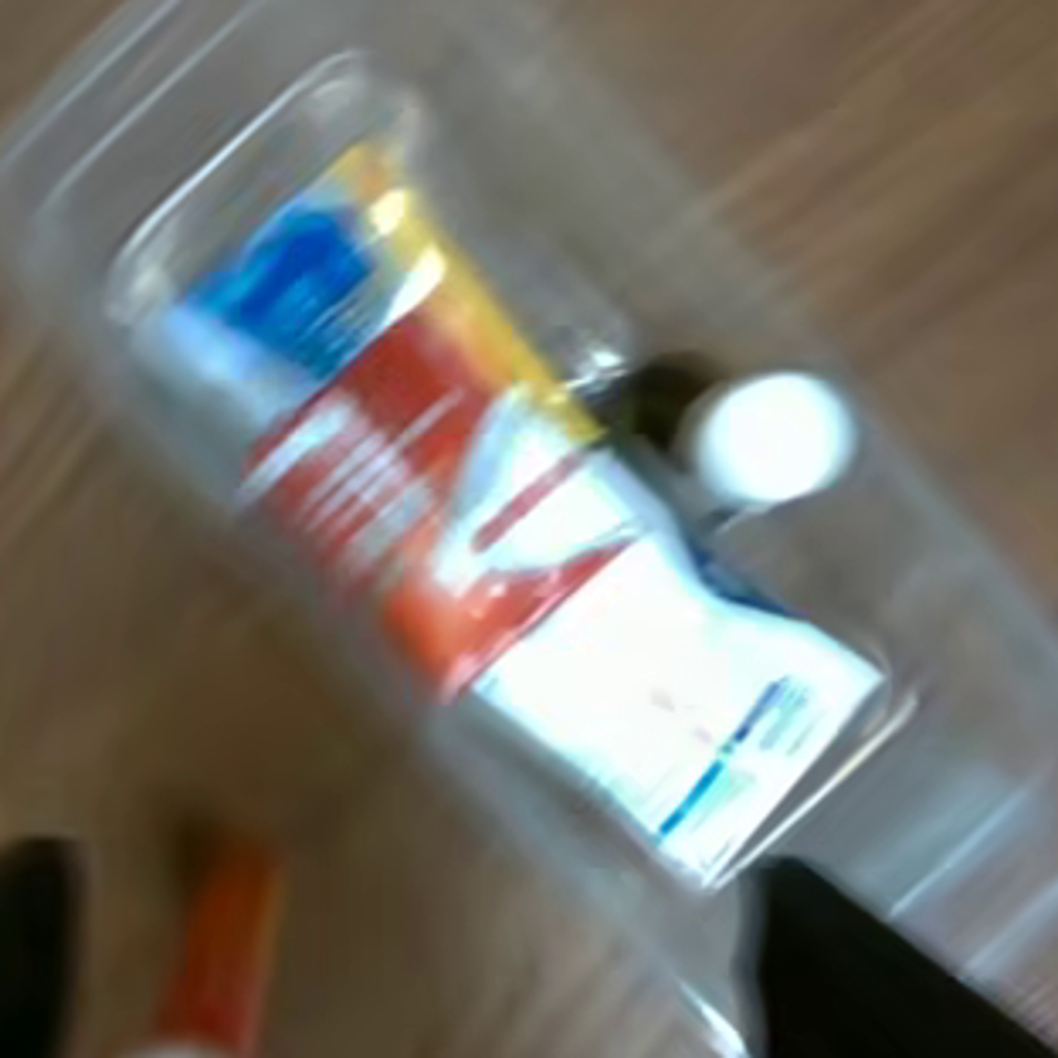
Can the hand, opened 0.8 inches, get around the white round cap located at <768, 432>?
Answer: Nope.
